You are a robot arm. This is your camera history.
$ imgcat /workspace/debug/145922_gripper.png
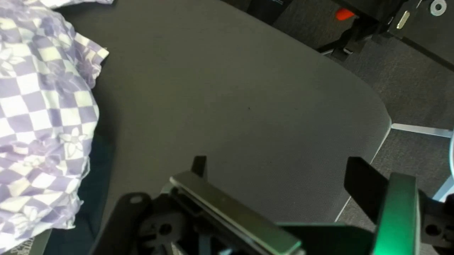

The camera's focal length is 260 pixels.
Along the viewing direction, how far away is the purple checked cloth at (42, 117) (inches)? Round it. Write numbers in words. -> Nine inches.
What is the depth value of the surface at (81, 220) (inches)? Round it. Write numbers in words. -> Twelve inches.
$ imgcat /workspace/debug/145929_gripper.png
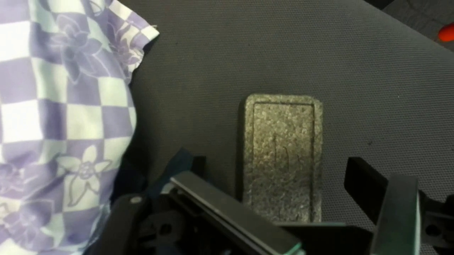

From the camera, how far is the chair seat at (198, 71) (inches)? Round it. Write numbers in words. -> Eight inches.
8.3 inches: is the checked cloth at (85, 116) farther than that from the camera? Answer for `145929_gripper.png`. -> No.
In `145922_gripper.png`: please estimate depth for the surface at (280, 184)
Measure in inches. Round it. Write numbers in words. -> Thirteen inches.
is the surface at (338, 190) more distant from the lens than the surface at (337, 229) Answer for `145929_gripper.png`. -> Yes.
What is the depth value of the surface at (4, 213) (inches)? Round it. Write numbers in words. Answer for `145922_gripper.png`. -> Eight inches.
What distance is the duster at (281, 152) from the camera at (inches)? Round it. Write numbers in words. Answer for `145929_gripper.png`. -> Six inches.
